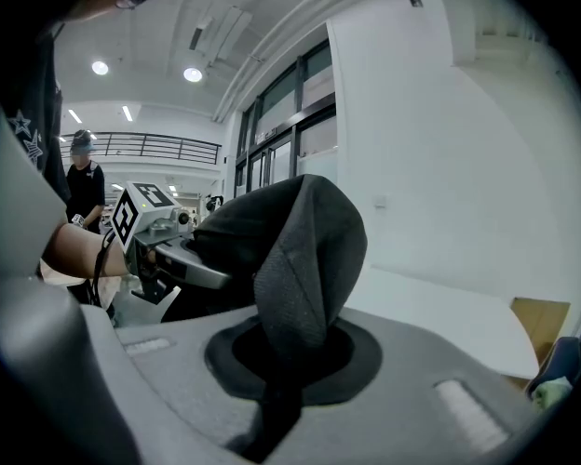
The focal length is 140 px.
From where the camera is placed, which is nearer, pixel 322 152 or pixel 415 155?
pixel 415 155

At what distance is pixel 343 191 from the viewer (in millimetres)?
1124

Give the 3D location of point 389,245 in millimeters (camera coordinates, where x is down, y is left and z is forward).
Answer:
(99, -716, 888)

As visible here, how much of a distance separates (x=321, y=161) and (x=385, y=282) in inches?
62.29

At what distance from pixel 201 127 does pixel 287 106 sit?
3567 mm

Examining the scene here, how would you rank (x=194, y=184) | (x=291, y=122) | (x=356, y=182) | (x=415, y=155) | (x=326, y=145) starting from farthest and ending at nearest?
(x=194, y=184), (x=291, y=122), (x=326, y=145), (x=356, y=182), (x=415, y=155)

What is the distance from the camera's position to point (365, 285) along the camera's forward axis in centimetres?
82.8

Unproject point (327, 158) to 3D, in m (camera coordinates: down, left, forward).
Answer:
(-0.949, -0.469, 1.645)

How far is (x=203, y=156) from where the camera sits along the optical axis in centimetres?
402.9

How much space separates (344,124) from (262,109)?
10.925 feet

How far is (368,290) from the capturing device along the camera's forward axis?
79.6 cm

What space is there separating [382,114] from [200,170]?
16.865ft

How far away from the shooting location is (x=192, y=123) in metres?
3.514

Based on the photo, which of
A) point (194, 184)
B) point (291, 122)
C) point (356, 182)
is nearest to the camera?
point (356, 182)

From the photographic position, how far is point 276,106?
8.423 feet

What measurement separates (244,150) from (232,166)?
60.7 centimetres

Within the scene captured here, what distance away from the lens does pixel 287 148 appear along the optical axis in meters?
2.201

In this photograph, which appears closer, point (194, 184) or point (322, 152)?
point (322, 152)

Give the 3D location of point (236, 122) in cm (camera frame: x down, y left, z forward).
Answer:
(-343.9, 170.9, 356.3)

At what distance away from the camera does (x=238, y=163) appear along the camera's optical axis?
3.558 meters

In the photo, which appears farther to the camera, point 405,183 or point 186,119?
point 186,119

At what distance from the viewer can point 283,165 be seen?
2.284 metres

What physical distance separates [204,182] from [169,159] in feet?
5.819
